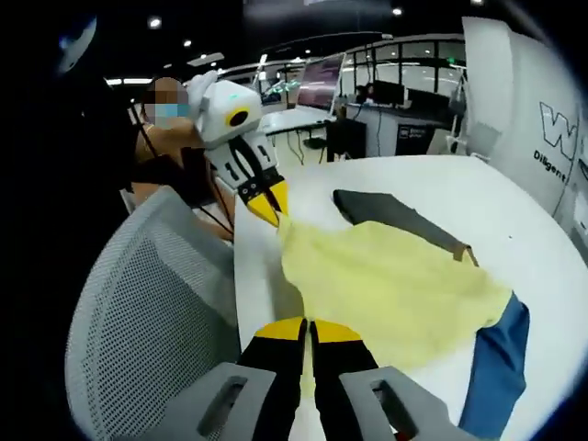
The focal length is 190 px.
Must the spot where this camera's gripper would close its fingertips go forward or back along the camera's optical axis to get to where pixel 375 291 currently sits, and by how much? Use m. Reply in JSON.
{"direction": "forward", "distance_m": 0.108}

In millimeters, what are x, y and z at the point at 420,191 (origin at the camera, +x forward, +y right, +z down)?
(424, 294, -98)

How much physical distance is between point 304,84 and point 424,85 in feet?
11.46

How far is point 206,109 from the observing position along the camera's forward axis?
0.15 meters

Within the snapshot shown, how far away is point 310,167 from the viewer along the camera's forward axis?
55.3cm

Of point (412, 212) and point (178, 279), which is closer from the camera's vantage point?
point (178, 279)

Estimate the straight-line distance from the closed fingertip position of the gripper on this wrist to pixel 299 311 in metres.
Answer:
0.11

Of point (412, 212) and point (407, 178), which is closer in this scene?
point (412, 212)

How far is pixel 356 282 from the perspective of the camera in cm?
24.7

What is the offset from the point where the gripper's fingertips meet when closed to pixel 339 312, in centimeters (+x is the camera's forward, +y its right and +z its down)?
(9.1, 3.1, 4.5)

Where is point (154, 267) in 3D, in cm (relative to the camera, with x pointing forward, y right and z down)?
(17.2, -17.2, 4.3)

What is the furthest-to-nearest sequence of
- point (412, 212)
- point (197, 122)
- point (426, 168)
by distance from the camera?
1. point (426, 168)
2. point (412, 212)
3. point (197, 122)

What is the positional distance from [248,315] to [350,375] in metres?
0.20

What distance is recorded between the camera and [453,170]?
0.54 metres

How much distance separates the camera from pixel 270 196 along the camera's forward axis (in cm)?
23.1

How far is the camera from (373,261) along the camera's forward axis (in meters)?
0.27

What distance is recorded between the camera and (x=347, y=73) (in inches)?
169.46

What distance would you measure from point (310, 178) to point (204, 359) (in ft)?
1.49

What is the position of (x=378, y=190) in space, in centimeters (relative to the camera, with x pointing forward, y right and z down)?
(43.2, 17.7, -9.4)

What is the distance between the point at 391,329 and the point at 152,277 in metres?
0.28

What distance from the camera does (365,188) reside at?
440 mm

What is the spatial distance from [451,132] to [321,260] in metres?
2.60

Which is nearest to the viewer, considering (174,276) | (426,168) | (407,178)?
(174,276)

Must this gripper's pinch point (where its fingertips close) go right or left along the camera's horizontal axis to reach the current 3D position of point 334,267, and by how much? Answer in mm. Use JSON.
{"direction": "right", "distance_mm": 31}

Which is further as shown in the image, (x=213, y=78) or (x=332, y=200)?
(x=332, y=200)

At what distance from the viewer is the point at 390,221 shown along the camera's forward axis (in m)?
0.33

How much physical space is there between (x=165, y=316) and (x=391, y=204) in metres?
0.42
